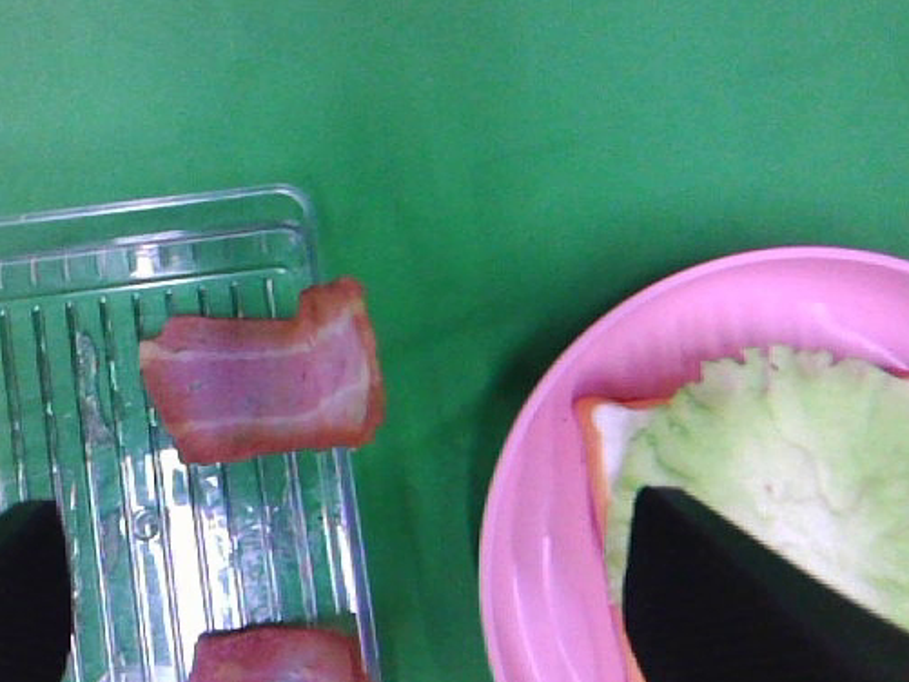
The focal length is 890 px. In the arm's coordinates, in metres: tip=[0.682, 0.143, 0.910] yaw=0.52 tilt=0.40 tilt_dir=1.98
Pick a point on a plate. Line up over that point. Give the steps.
Plate: pixel (848, 302)
Where the gripper would land: (309, 443)
Gap right in the picture: about 0.174 m
Gap up in the picture: about 0.047 m
Picture right, in the arm's axes = (cos(yaw), sin(yaw)) = (cos(0.52), sin(0.52)) = (0.868, 0.497)
Picture up, in the arm's axes = (-sin(yaw), cos(yaw)) = (-0.497, 0.868)
Move = gap right * picture right + gap up * picture up = 0.174 * (0.868, 0.497) + 0.047 * (-0.497, 0.868) = (0.128, 0.127) m
Goal = tip + move = (0.682, 0.143) + (0.128, 0.127) = (0.810, 0.270) m
Distance to move = sqrt(0.128^2 + 0.127^2) = 0.180 m
Lined up before moving (within 0.02 m)? 0.180 >= 0.02, so no
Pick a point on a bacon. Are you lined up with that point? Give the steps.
Bacon: pixel (240, 389)
Where the gripper would land: (309, 443)
Gap right in the picture: about -0.022 m
Gap up in the picture: about 0.015 m
Picture right, in the arm's axes = (cos(yaw), sin(yaw)) = (cos(0.52), sin(0.52)) = (0.868, 0.497)
Picture up, in the arm's axes = (-sin(yaw), cos(yaw)) = (-0.497, 0.868)
Move = gap right * picture right + gap up * picture up = -0.022 * (0.868, 0.497) + 0.015 * (-0.497, 0.868) = (-0.027, 0.002) m
Goal = tip + move = (0.682, 0.143) + (-0.027, 0.002) = (0.655, 0.145) m
Distance to move = sqrt((-0.027)^2 + 0.002^2) = 0.027 m
Lined up (within 0.02 m)? 0.027 >= 0.02, so no
